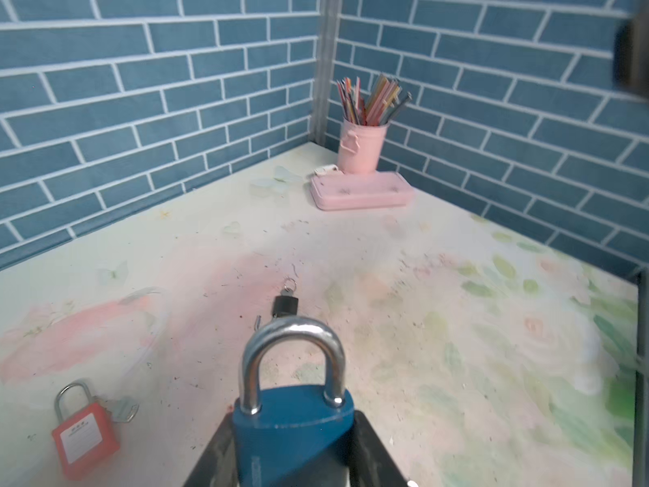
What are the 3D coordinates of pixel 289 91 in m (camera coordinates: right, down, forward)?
(-0.093, -0.345, 0.694)

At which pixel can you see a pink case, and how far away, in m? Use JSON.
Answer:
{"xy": [362, 196], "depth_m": 0.558}

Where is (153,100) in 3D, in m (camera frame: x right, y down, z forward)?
(-0.295, -0.227, 0.454)

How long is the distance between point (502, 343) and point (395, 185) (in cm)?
33.0

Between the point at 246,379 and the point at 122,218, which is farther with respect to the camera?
the point at 122,218

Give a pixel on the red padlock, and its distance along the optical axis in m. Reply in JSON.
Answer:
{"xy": [86, 438], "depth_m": 0.210}

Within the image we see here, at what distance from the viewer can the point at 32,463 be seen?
20.4 cm

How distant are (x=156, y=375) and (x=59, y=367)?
114 millimetres

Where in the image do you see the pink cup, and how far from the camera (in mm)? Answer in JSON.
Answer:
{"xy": [359, 145], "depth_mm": 594}

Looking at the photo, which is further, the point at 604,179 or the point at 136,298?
the point at 604,179

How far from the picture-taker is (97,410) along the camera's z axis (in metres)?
0.23

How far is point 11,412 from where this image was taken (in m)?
0.23

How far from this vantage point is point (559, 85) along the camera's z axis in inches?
20.35

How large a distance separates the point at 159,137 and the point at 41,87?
0.16 metres

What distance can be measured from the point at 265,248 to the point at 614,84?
575 millimetres

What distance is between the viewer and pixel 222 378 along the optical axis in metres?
0.29

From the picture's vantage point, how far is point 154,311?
13.26 inches

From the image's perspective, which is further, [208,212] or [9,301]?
[208,212]

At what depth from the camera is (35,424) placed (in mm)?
225

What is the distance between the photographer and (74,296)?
33.4 cm

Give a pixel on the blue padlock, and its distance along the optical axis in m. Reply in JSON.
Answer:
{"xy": [292, 426], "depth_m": 0.075}

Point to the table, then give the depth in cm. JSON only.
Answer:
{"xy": [460, 296], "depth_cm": 43.5}
